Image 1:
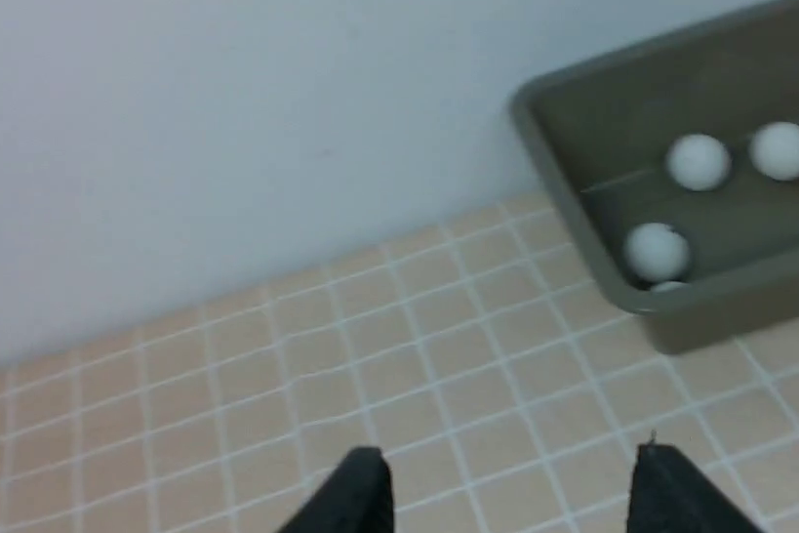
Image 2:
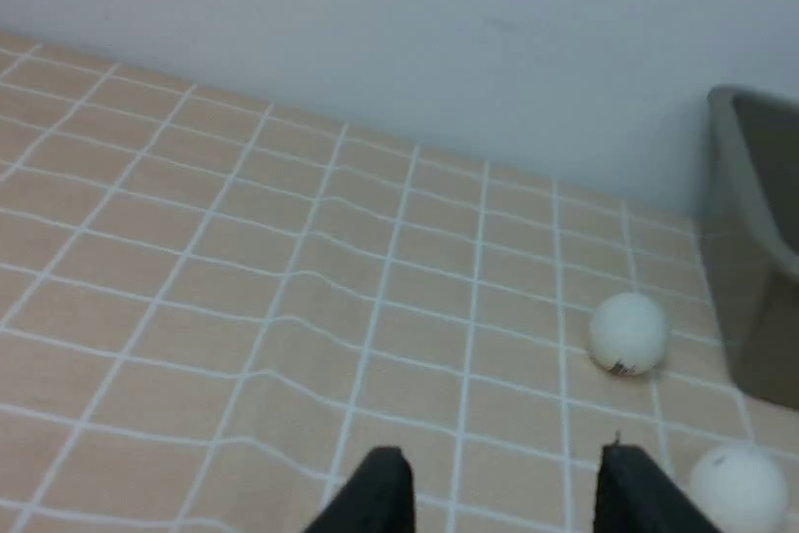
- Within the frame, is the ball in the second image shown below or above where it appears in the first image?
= below
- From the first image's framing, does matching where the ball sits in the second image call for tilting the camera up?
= yes
